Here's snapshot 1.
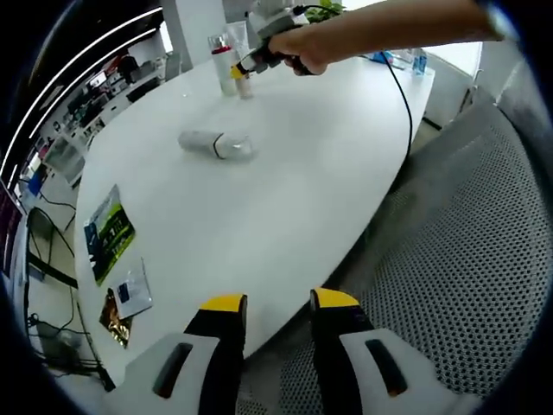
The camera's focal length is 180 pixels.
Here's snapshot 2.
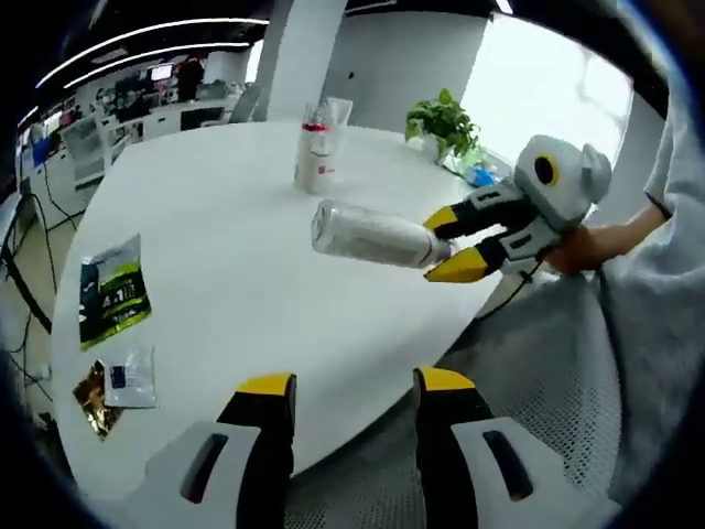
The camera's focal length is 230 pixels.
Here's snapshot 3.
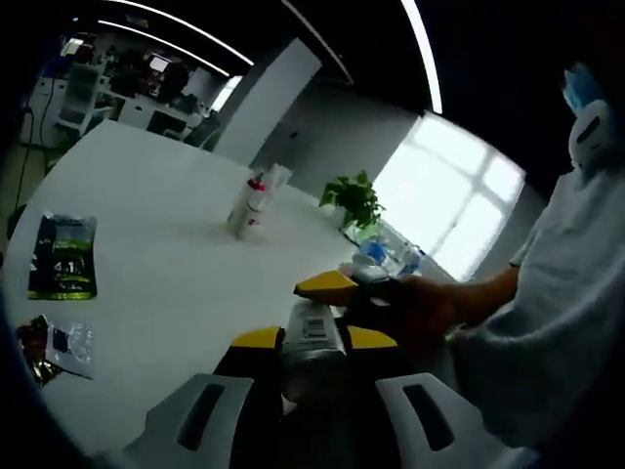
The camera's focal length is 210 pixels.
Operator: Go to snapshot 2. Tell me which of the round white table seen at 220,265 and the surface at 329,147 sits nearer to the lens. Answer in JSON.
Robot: {"estimate": "round white table seen at 220,265"}
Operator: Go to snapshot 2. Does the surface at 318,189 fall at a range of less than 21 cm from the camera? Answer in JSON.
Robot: {"estimate": false}
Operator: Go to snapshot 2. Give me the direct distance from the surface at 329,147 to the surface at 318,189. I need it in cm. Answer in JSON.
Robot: {"estimate_cm": 8.3}
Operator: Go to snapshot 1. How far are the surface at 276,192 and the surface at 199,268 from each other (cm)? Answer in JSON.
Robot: {"estimate_cm": 11.2}
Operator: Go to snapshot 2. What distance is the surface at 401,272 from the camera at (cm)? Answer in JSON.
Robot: {"estimate_cm": 32.0}
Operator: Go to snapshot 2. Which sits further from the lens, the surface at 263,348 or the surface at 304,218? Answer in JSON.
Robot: {"estimate": "surface at 304,218"}
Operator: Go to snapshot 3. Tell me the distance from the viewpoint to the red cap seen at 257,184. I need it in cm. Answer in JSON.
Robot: {"estimate_cm": 43.4}
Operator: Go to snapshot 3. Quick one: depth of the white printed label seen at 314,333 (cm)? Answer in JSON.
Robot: {"estimate_cm": 9.0}
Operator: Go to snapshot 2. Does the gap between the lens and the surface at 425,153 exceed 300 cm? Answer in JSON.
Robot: {"estimate": false}
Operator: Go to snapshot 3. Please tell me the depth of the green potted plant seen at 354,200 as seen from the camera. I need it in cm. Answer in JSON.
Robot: {"estimate_cm": 120.0}
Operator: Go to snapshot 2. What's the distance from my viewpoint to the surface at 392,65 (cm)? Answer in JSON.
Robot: {"estimate_cm": 217.7}
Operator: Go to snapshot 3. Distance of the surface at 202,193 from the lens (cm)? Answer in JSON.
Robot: {"estimate_cm": 52.6}
